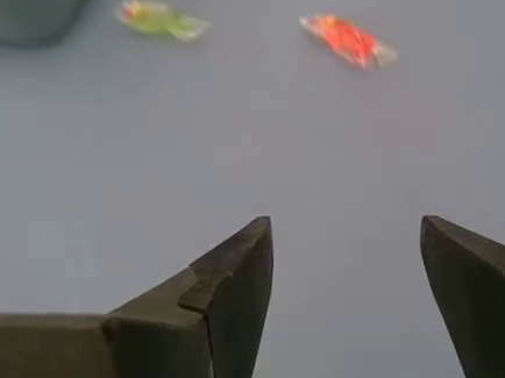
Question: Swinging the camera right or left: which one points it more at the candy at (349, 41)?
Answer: Right

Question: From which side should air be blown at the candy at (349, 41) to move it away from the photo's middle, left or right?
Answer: Left

